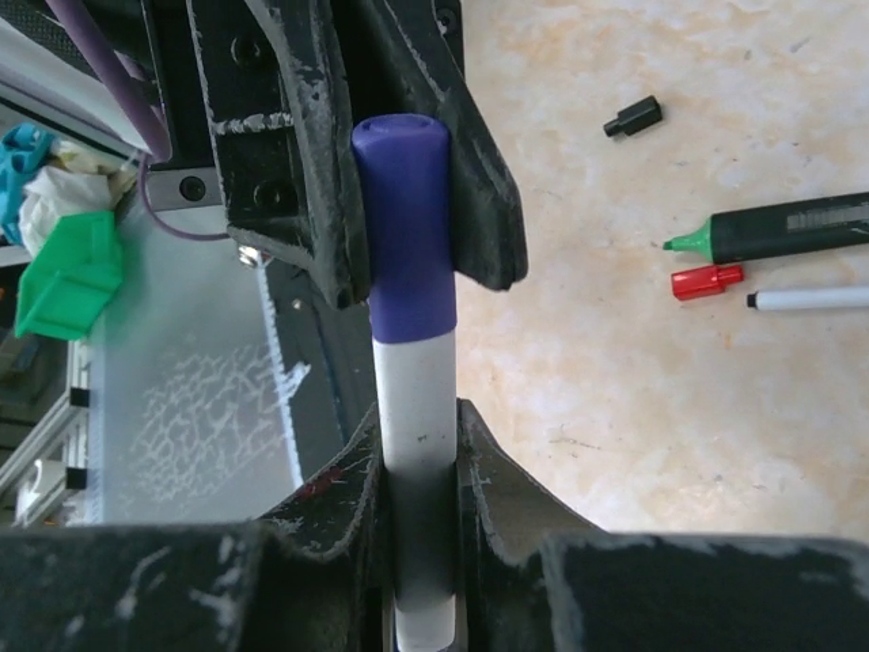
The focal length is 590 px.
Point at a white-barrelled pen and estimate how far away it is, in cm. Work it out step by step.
Location: (418, 448)
Edges: (376, 384), (455, 381)
Apparent size = sqrt((455 - 376)^2 + (384 - 381)^2) = 79 px
Physical size ≈ 1.3 cm
Distance = focal length * physical size / apparent size = 590 * 1.3 / 79 = 9.7 cm
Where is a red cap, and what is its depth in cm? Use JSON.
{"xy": [705, 281], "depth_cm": 29.9}
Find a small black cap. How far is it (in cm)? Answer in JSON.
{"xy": [634, 117], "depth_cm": 35.1}
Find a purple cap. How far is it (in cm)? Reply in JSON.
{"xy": [409, 218], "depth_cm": 7.5}
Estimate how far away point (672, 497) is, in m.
0.293
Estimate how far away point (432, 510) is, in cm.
10.5
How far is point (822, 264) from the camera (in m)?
0.276
